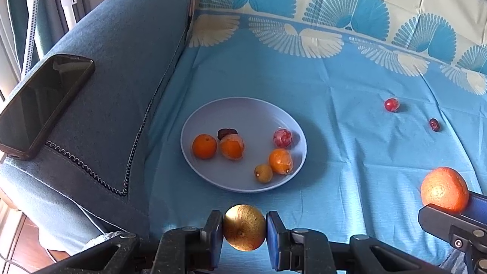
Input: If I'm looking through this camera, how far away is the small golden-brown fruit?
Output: 0.133 metres.
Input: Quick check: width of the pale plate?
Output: 0.201 metres.
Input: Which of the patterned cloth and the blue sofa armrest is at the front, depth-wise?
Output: The blue sofa armrest.
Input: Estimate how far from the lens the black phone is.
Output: 0.253 metres.
